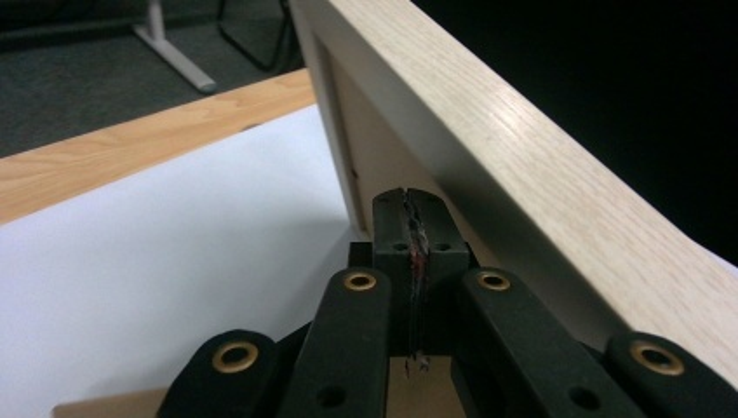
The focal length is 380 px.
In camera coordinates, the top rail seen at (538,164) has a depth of 8.5 centimetres.
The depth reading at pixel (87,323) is 20.5 centimetres.
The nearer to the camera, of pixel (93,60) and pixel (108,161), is pixel (108,161).
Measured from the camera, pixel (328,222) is 29.8 centimetres away.
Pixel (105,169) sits 30.2 centimetres from the camera.
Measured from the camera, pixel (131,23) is 159.4 centimetres away.
